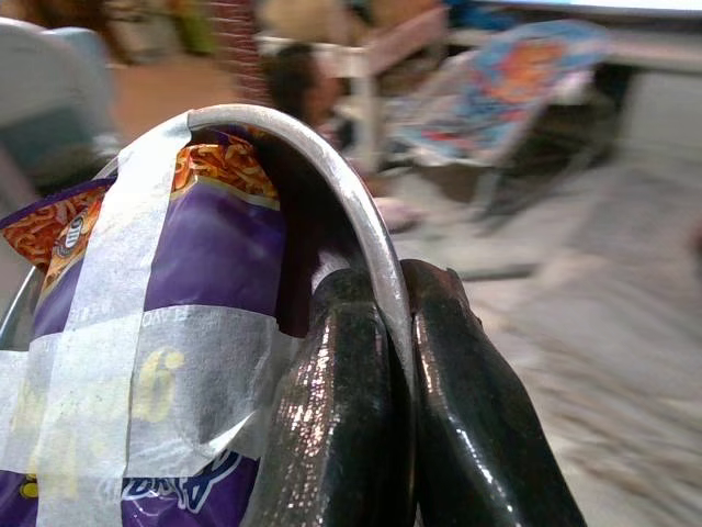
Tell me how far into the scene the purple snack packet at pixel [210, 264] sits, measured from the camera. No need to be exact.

0.10 m

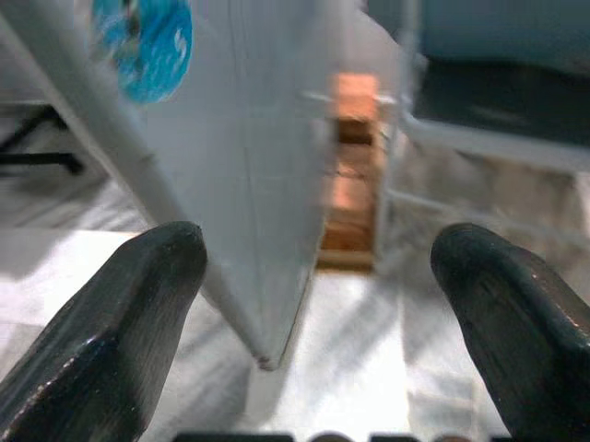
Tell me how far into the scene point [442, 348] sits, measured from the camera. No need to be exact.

0.76 m

